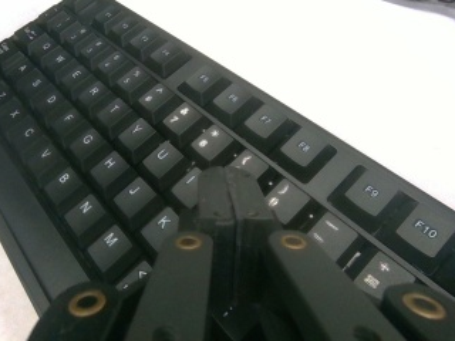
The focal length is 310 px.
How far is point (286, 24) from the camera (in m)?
0.19
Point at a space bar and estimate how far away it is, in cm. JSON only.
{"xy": [59, 273], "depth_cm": 11.5}
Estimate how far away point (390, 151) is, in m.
0.14
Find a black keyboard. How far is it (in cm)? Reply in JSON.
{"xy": [90, 117], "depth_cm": 15.2}
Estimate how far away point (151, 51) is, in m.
0.17
